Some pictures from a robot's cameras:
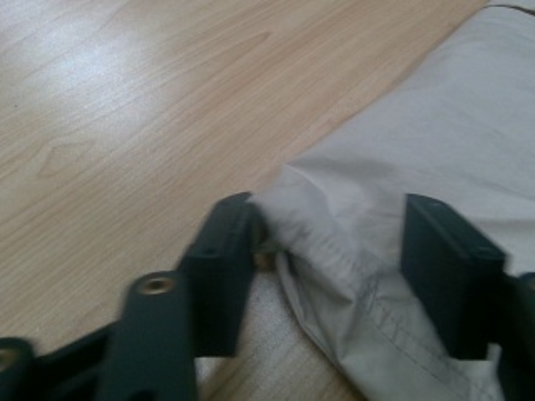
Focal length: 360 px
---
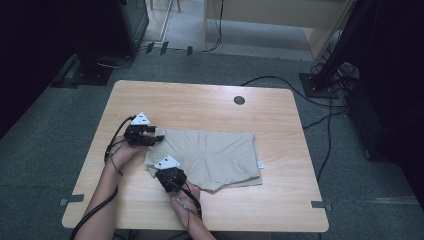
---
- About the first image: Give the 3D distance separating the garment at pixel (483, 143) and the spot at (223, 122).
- 9.0cm
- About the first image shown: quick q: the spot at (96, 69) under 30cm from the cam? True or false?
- True
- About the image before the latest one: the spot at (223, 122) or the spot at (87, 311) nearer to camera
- The spot at (87, 311)
